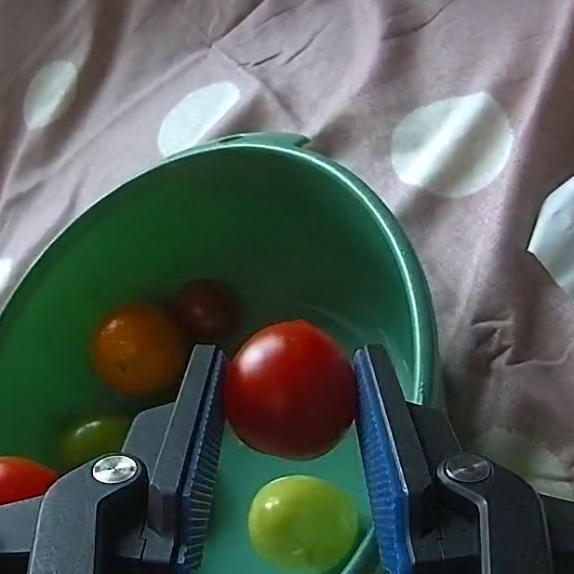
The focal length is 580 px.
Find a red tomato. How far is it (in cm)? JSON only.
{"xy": [292, 388], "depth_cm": 10.6}
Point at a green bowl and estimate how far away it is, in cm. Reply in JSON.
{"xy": [250, 211], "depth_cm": 24.0}
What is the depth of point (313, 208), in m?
0.218
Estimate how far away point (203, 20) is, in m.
0.445
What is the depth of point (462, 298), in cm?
22.0
